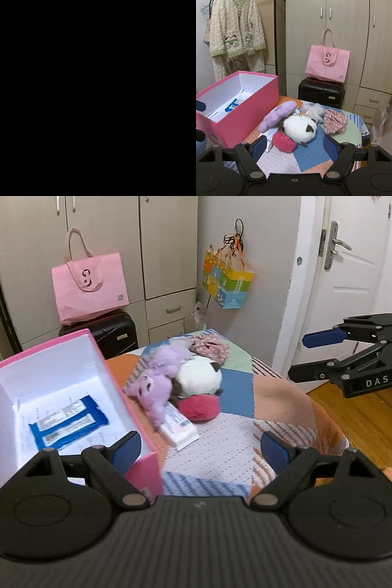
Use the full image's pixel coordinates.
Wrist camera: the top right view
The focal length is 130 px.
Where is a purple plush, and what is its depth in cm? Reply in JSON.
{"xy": [277, 113], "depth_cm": 33.4}
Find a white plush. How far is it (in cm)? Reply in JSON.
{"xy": [300, 129], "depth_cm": 31.5}
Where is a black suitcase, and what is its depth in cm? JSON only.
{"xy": [321, 92], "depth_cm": 94.0}
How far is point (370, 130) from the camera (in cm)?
118.1
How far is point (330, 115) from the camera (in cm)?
38.5
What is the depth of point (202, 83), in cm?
130.2
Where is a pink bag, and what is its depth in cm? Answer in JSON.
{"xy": [327, 65], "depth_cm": 90.9}
